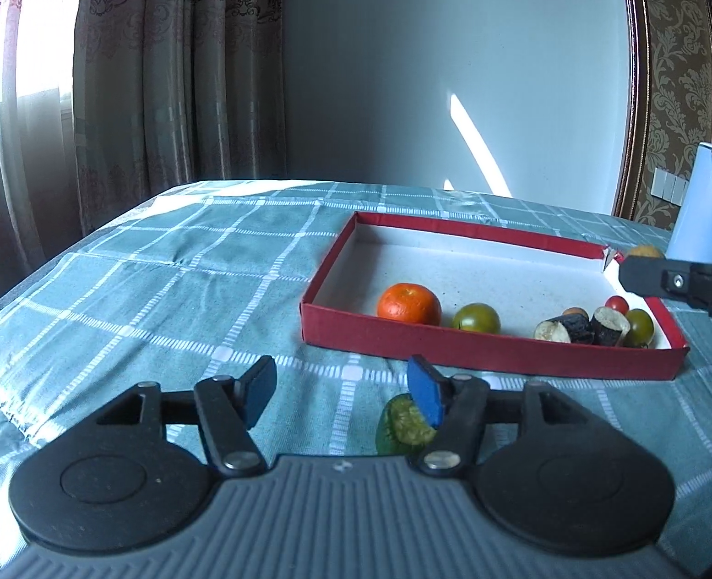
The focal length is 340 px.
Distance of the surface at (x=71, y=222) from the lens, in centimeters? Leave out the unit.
55.9

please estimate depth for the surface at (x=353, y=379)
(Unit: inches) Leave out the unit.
8.1

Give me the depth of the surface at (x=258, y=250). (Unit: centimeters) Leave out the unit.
35.2

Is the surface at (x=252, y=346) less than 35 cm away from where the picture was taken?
Yep

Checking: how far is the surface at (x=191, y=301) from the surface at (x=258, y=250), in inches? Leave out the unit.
4.2

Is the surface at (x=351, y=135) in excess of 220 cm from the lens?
Nope

